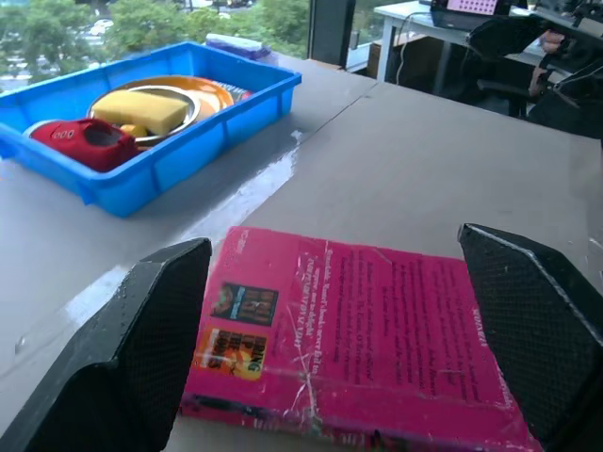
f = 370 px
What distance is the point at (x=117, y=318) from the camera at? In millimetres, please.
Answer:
63 millimetres
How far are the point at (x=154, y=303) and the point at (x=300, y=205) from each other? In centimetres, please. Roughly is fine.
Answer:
33 centimetres
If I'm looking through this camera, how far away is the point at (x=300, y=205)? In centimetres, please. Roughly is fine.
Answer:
39 centimetres
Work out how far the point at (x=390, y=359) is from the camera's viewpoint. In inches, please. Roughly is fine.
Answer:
9 inches
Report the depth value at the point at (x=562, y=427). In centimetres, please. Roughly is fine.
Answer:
6 centimetres
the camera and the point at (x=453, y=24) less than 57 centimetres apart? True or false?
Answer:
False
